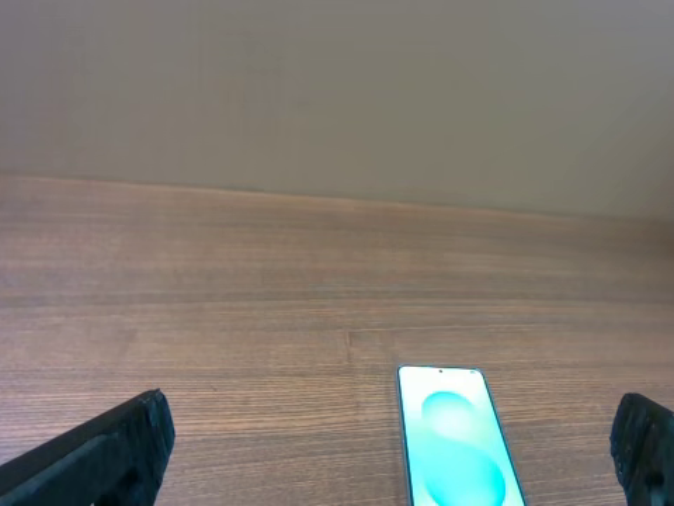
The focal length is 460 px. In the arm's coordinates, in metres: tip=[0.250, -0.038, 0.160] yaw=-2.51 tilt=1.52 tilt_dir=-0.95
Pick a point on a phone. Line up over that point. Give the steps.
Phone: pixel (459, 468)
Going straight down, the gripper lands: below the picture
Gap right in the picture ≈ 0.069 m
Gap up in the picture ≈ 0.119 m
Picture right, in the arm's axes = (cos(yaw), sin(yaw)) = (cos(-2.51), sin(-2.51)) = (-0.807, -0.590)
Picture up, in the arm's axes = (-sin(yaw), cos(yaw)) = (0.590, -0.807)
Move = gap right × picture right + gap up × picture up = 0.069 × (-0.807, -0.590) + 0.119 × (0.590, -0.807) = (0.015, -0.137) m
Goal = tip + move = (0.250, -0.038) + (0.015, -0.137) = (0.265, -0.175) m
Length of the move = √(0.015² + (-0.137)²) = 0.138 m
Lined up to begin with (within 0.02 m)? 0.138 ≥ 0.02, so no
